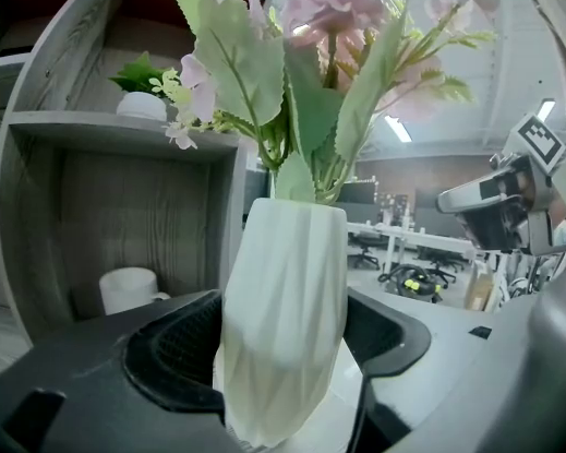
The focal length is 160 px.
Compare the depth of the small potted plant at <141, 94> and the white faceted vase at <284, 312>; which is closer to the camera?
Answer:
Looking at the small potted plant at <141, 94> and the white faceted vase at <284, 312>, the camera sits closer to the white faceted vase.
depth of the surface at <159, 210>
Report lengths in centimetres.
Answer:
The depth of the surface at <159, 210> is 22.3 centimetres.
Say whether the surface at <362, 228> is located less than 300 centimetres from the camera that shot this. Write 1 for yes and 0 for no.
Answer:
1
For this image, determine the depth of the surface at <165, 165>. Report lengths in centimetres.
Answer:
The distance between the lens and the surface at <165, 165> is 21.4 centimetres.
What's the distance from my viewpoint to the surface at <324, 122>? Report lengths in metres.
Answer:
Measured from the camera, the surface at <324, 122> is 0.078 metres away.
